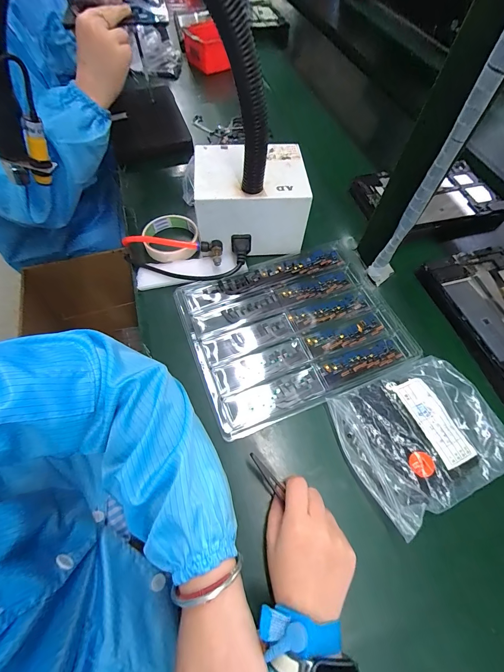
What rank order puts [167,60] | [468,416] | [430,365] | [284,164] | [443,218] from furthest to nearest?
[167,60] → [443,218] → [284,164] → [430,365] → [468,416]

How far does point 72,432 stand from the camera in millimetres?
259

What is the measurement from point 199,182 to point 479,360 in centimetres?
44.0

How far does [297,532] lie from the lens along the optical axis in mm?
250

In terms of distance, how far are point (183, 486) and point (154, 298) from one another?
0.271 meters

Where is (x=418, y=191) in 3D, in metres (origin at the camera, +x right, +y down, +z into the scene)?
(0.189, -0.164, 0.335)

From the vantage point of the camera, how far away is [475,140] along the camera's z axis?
113.5 cm

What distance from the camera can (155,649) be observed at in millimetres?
372

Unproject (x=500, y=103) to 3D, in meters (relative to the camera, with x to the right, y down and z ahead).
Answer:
(0.857, -0.800, 1.014)

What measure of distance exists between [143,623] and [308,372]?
38.4cm

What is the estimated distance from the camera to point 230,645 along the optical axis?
0.219 metres

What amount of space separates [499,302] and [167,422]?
0.477 metres

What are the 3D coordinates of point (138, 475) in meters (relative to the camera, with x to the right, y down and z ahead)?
(-0.100, 0.122, 0.258)

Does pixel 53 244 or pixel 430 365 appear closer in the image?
pixel 430 365

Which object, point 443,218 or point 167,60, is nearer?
point 443,218

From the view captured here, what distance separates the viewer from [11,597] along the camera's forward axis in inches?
9.26

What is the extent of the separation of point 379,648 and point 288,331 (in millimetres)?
320

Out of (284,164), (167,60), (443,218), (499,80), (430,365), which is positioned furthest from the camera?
(167,60)

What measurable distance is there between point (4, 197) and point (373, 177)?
2.076 feet

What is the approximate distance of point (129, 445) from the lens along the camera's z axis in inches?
10.81

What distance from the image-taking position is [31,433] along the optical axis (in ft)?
0.741

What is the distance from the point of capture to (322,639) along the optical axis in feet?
0.738

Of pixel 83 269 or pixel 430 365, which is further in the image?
pixel 83 269
